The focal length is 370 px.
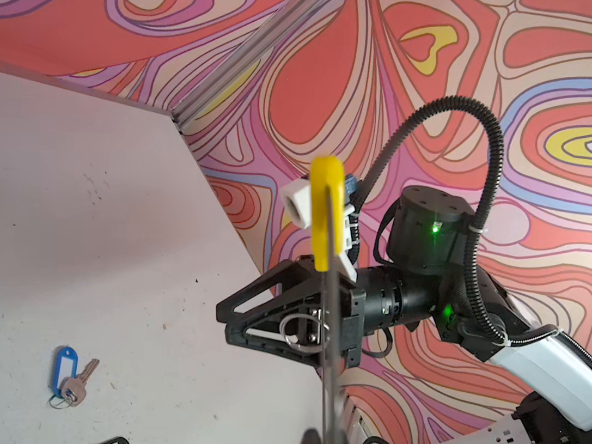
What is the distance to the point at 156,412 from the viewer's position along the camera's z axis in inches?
17.16

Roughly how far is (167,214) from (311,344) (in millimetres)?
449

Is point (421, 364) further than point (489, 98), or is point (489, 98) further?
point (421, 364)

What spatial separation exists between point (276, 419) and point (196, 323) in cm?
20.6

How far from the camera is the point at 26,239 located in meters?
0.429

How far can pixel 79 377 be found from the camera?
1.271 feet

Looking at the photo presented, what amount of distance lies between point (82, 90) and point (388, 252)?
2.010 feet

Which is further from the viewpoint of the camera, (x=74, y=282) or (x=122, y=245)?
(x=122, y=245)

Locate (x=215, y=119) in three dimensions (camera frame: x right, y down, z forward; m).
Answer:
(-0.189, -0.227, 0.906)

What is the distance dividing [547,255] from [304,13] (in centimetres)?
67.9

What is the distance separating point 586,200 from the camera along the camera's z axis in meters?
0.652

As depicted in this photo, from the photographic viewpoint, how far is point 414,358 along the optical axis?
0.788 meters

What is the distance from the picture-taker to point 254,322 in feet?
0.928

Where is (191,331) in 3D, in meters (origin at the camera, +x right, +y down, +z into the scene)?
(-0.155, 0.155, 0.553)

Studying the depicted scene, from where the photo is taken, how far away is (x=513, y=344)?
1.114 ft

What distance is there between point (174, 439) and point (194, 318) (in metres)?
0.172

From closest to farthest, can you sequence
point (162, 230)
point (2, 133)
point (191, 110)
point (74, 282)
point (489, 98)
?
point (74, 282) < point (2, 133) < point (162, 230) < point (489, 98) < point (191, 110)

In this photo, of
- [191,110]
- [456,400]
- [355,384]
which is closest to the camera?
[456,400]

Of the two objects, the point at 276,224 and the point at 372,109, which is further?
the point at 276,224

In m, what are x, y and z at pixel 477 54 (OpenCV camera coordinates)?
(0.352, -0.300, 0.700)

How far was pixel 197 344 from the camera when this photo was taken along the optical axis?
54.9cm

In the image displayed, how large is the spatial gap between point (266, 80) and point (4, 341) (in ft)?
2.204

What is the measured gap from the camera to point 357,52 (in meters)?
0.779
